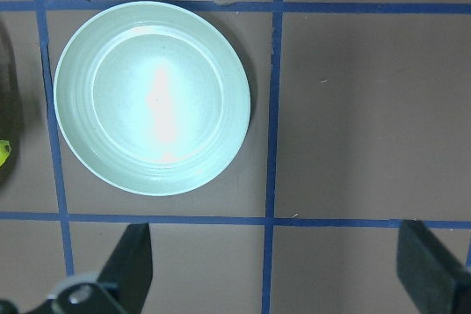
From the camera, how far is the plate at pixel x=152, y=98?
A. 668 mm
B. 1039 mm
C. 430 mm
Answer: C. 430 mm
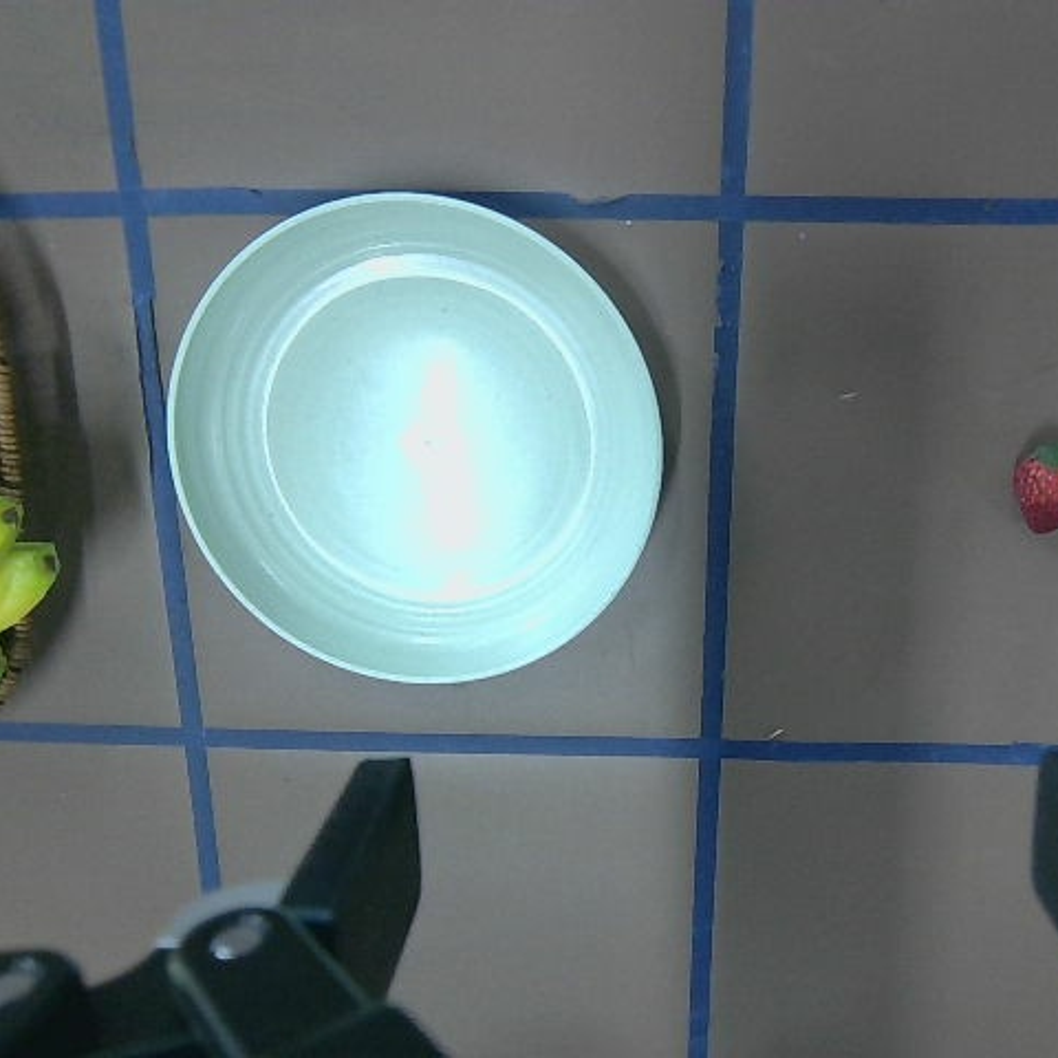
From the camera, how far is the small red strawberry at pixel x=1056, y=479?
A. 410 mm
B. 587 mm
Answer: A. 410 mm
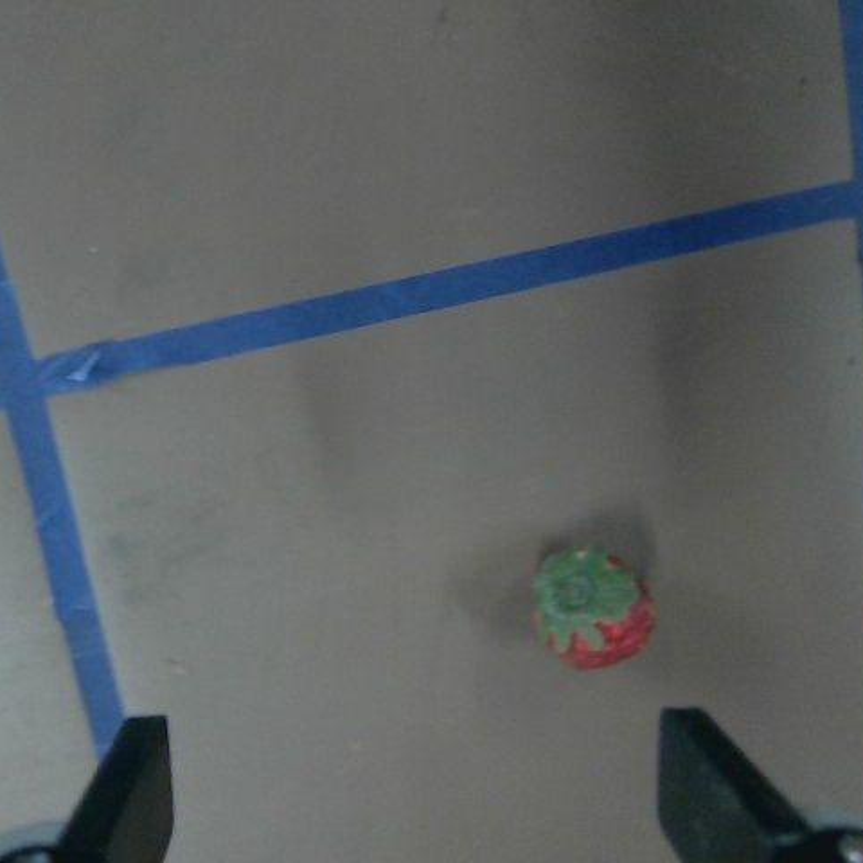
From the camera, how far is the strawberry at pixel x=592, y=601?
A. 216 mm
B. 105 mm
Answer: A. 216 mm
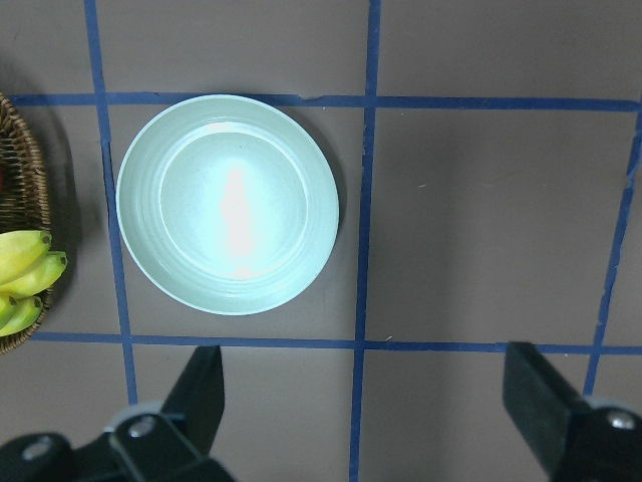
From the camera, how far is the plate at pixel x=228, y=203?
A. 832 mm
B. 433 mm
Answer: B. 433 mm
